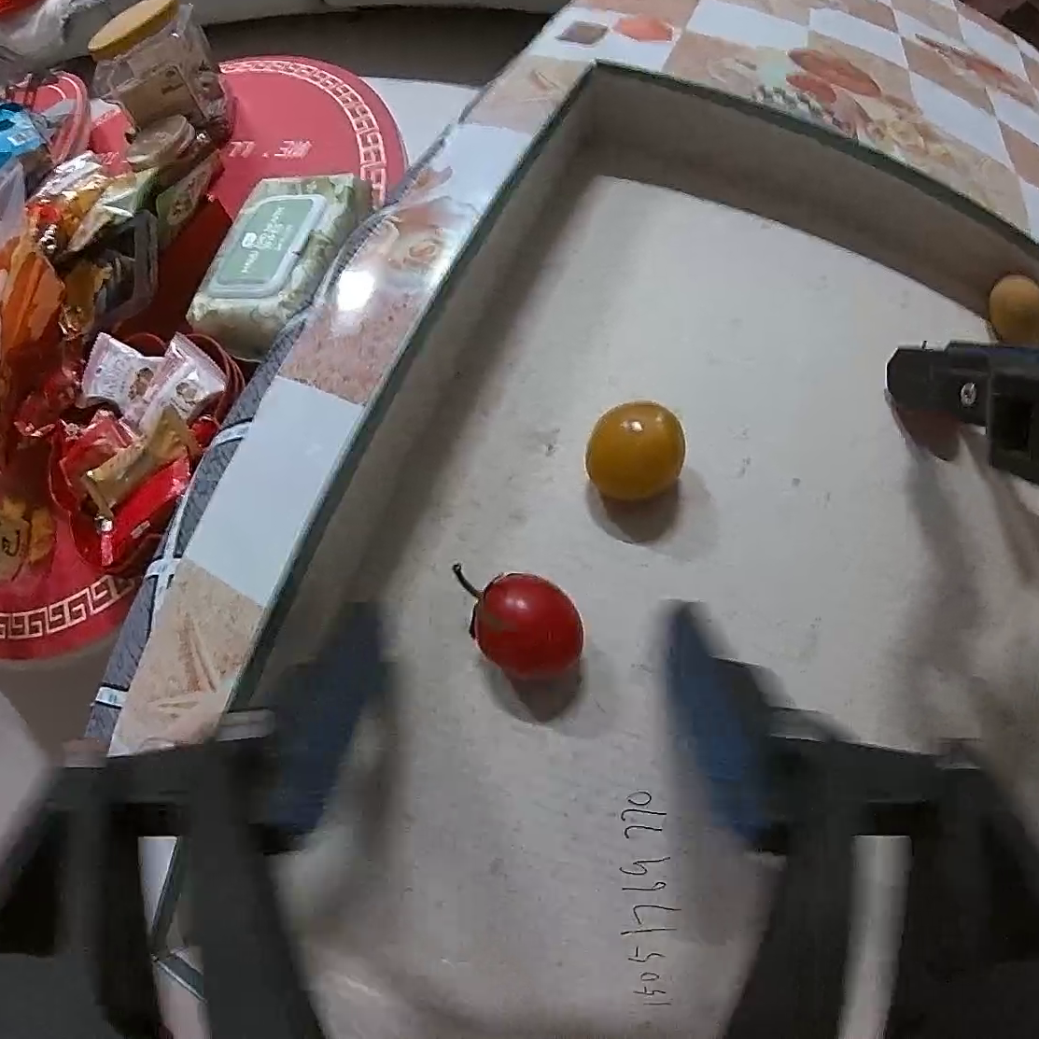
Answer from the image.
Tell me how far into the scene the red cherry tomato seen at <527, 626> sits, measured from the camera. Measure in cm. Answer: around 11.2cm
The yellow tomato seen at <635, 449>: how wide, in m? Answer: around 0.023m
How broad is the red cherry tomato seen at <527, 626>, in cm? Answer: around 2.4cm
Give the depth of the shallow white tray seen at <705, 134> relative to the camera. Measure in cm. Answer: around 17.4cm
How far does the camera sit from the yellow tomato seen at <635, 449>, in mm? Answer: around 127mm
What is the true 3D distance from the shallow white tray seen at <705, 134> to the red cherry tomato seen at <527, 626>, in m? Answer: around 0.174m
